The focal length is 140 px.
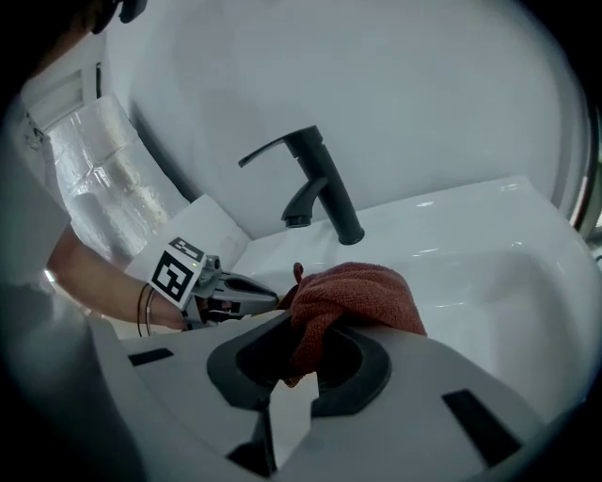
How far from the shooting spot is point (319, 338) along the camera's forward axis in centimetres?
7.6

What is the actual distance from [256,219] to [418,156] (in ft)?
1.41

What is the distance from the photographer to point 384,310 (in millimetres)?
71

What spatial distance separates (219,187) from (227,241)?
0.18m

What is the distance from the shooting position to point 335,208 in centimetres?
19.2

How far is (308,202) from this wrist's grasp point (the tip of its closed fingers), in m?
0.10

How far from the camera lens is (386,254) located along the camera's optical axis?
0.593 feet

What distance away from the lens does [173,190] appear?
380 millimetres

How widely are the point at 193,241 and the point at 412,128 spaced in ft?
1.91

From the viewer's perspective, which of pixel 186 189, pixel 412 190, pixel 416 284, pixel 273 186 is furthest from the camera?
pixel 186 189

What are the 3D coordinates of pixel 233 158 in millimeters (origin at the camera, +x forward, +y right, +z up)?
(312, -170, 206)

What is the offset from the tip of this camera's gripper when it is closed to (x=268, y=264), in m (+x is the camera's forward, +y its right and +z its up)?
(0.227, -0.071, -0.005)

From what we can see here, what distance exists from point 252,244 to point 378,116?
1.500ft

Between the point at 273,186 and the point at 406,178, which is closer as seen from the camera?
the point at 406,178

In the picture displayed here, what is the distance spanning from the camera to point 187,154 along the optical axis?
1.126 ft

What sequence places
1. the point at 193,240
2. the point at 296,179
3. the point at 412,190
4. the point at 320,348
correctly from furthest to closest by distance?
the point at 193,240
the point at 296,179
the point at 412,190
the point at 320,348

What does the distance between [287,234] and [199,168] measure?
35.6 cm

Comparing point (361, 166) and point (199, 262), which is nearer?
point (199, 262)

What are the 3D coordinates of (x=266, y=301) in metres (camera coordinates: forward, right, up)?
(0.212, -0.055, -0.098)

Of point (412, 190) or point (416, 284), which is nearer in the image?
point (416, 284)

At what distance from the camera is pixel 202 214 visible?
0.41m

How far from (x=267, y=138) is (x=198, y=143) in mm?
233

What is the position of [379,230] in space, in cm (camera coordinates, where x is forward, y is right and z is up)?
(21.2, 12.6, 1.6)

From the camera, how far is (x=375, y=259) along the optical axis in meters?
0.19

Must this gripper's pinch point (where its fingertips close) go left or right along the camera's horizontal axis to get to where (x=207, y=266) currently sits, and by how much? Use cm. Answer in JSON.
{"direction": "left", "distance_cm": 14.3}

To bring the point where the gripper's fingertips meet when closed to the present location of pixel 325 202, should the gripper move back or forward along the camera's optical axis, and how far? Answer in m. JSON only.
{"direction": "forward", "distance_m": 0.084}

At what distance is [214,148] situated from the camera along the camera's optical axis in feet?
1.00
